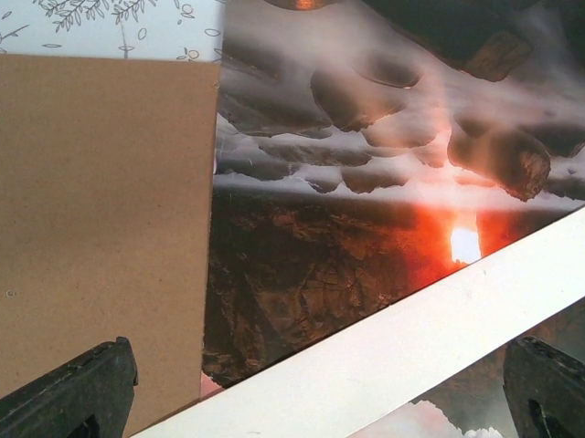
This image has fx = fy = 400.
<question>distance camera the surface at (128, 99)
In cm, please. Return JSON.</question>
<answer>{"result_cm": 21.1}</answer>
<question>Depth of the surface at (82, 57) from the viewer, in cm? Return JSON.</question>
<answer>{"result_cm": 21.1}</answer>
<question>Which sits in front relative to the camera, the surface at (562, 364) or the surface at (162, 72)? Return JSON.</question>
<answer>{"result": "surface at (562, 364)"}</answer>
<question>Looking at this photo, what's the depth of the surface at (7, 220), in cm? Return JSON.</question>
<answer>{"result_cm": 19.2}</answer>
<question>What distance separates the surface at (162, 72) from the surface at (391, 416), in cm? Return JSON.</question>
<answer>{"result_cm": 22.3}</answer>
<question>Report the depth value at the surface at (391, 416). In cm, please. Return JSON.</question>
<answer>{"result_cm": 20.9}</answer>
